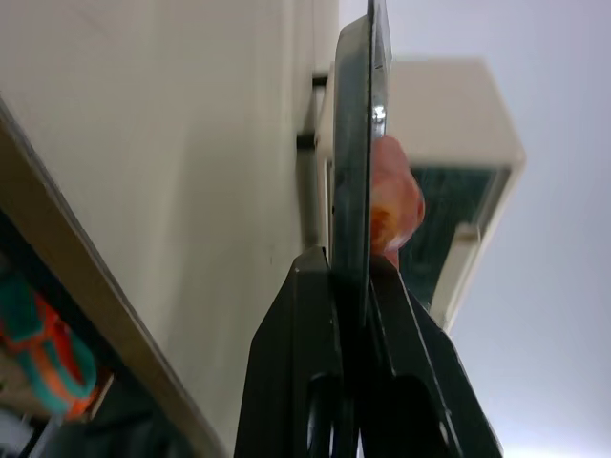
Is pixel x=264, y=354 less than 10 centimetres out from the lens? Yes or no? yes
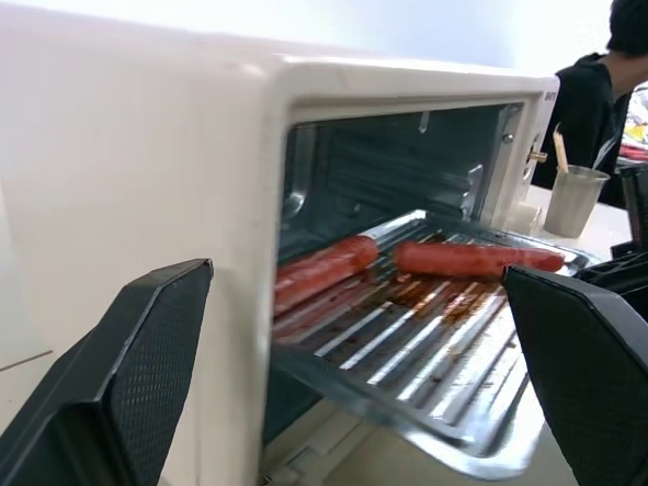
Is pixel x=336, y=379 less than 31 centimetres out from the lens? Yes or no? yes
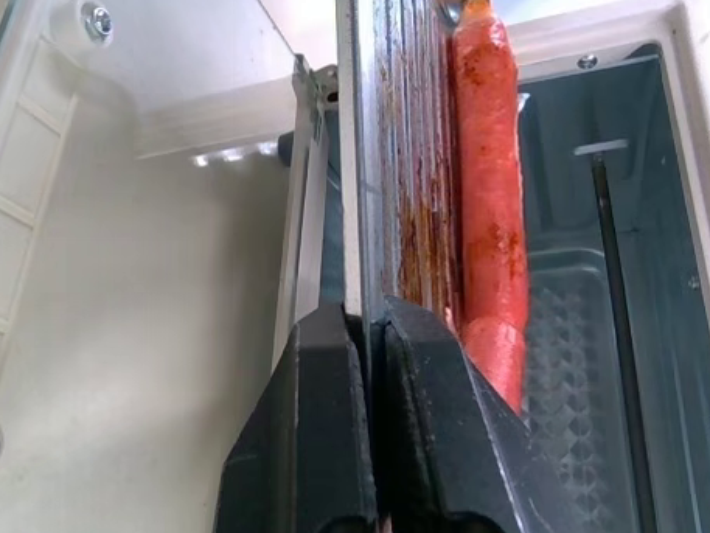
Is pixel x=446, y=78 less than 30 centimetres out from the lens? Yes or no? yes
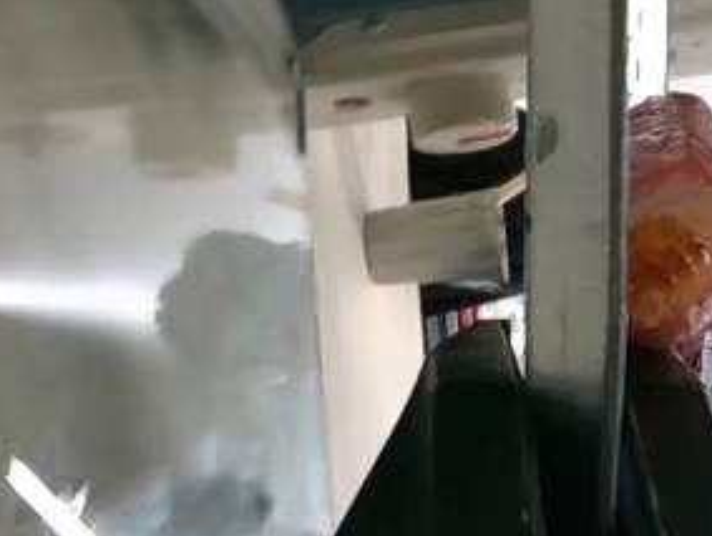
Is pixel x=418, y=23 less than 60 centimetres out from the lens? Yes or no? yes
